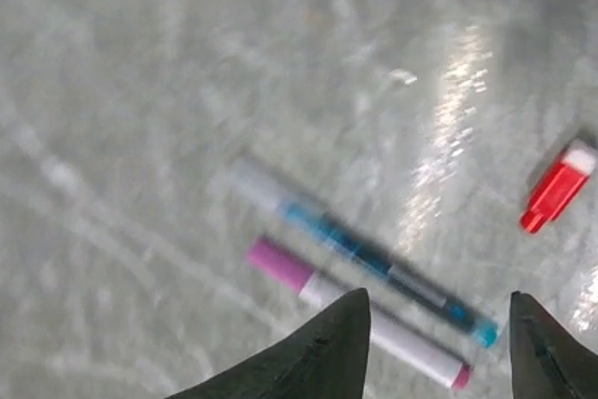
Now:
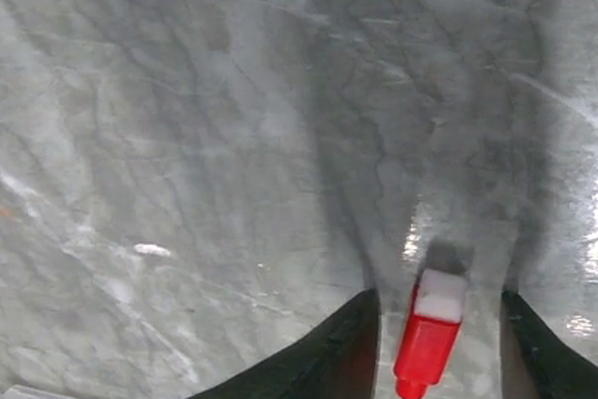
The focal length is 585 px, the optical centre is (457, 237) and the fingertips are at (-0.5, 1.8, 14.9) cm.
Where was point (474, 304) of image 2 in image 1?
[595, 174]
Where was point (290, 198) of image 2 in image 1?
[511, 65]
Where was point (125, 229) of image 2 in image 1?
[393, 56]
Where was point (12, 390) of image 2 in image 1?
[236, 163]
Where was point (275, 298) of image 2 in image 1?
[464, 135]
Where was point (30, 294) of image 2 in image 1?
[299, 88]
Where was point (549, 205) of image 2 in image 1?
out of view
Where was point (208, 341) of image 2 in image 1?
[399, 158]
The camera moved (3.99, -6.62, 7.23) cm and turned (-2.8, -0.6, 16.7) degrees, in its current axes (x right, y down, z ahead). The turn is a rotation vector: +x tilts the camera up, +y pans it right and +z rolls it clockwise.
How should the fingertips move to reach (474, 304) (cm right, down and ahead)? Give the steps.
In image 1: (595, 174)
Lens distortion: small
Without the rotation = (595, 174) rotated by (2.8, 0.6, -16.7) degrees = (574, 107)
Parallax in y = 107 - 304 = -197 px
Pixels from centre = 107 - 237 = -130 px
Depth = (focal length × move down - pixels from centre × move ahead) / parallax = (585 × (-6.62) - (-130) × 7.23) / (-197) = (-3872.7 - (-939.9)) / (-197) = -2932.8 / (-197) = 14.9 cm
Right of the camera = (x - centre x) × depth / focal length = (474 - 457) × 14.9 / 585 = 0.4 cm
Down from the camera = (y - centre y) × depth / focal length = (304 - 237) × 14.9 / 585 = 1.7 cm
From the fingertips = (right, down, depth) - fingertips = (0.4, 1.7, 14.9) - (-0.5, 1.8, 14.9) = (0.9, -0.1, 0.0) cm
Is that point where the fingertips would close? yes
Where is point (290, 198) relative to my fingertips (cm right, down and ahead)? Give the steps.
In image 1: (511, 65)
Lens distortion: small
Without the rotation = (511, 65) rotated by (2.8, 0.6, -16.7) degrees = (461, 24)
Parallax in y = 24 - 198 = -174 px
Pixels from centre = 24 - 237 = -213 px
Depth = (focal length × move down - pixels from centre × move ahead) / parallax = (585 × (-6.62) - (-213) × 7.23) / (-174) = (-3872.7 - (-1539.99)) / (-174) = -2332.71 / (-174) = 13.4 cm
Right of the camera = (x - centre x) × depth / focal length = (290 - 457) × 13.4 / 585 = -3.8 cm
Down from the camera = (y - centre y) × depth / focal length = (198 - 237) × 13.4 / 585 = -0.9 cm
From the fingertips = (right, down, depth) - fingertips = (-3.8, -0.9, 13.4) - (-0.5, 1.8, 14.9) = (-3.3, -2.7, -1.5) cm
Is that point where the fingertips would close? no
